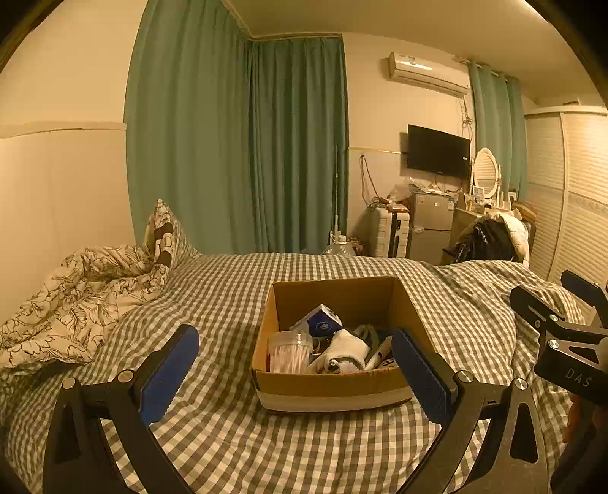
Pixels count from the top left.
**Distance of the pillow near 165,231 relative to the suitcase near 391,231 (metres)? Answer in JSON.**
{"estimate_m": 1.65}

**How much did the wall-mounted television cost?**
I can't tell its price from a photo.

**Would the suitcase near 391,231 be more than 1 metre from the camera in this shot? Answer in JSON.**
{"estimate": true}

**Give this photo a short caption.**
Cardboard box on a checked bed

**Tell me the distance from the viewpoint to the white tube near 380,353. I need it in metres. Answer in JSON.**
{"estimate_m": 0.31}

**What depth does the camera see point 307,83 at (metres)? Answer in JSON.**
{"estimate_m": 1.78}

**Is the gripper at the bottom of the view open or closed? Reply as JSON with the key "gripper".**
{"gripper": "open"}

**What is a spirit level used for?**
It is used to check whether a surface is level or upright.

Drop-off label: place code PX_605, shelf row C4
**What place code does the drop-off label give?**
PX_605

